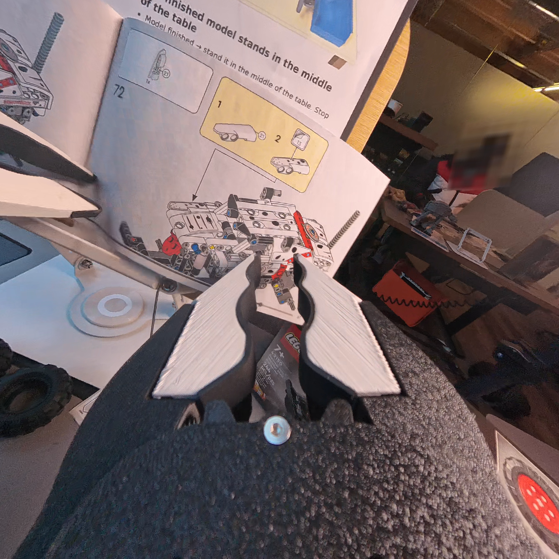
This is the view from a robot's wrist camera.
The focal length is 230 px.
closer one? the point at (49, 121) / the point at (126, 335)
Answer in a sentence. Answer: Comparing the point at (49, 121) and the point at (126, 335), the smaller distance from the camera belongs to the point at (49, 121).
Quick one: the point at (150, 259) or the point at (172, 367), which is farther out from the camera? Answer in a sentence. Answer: Out of the point at (172, 367) and the point at (150, 259), the one further from the camera is the point at (150, 259).
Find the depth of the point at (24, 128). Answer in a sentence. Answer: Measured from the camera, the point at (24, 128) is 12.3 centimetres away.
